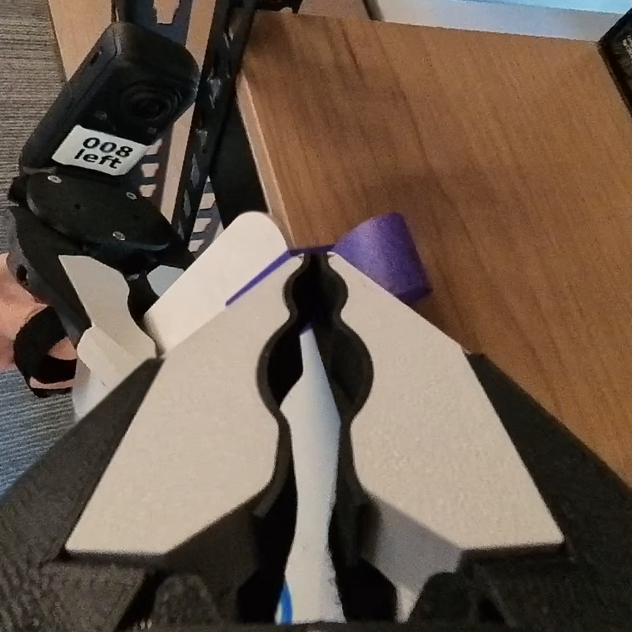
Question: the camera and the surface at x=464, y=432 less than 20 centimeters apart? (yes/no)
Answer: yes

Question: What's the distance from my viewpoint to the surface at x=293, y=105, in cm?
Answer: 17.4 centimeters

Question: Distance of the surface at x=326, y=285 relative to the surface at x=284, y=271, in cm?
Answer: 1.1 centimeters

